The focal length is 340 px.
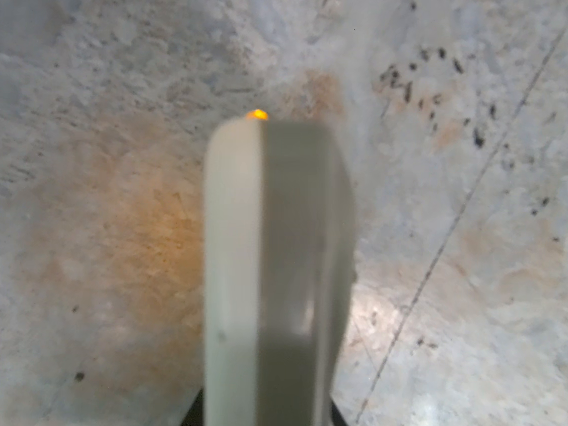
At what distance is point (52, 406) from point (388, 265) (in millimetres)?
100

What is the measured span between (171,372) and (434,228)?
0.264 ft

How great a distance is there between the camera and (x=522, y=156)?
93 mm

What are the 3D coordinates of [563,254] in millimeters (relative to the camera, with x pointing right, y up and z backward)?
(77, -11, -101)

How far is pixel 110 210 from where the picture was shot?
81 mm

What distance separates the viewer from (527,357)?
4.22 inches

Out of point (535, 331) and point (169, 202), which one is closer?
point (169, 202)

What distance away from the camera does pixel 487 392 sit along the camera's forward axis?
10.8 centimetres

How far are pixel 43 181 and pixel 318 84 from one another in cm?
6.9

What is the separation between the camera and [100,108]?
76 mm

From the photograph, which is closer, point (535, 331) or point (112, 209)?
point (112, 209)

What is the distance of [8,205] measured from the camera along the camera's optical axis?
0.08 m

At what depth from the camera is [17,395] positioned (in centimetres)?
8.8

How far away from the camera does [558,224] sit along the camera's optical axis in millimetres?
98

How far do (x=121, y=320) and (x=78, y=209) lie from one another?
0.03m

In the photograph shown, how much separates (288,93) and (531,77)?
0.06m

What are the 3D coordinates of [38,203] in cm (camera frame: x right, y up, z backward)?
(-6.0, 0.2, -7.8)

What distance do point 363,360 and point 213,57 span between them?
0.282 ft

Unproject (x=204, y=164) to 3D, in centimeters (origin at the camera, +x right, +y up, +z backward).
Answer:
(-2.0, 1.1, -8.2)

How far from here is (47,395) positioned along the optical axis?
0.293 feet

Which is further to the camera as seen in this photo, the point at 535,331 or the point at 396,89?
the point at 535,331
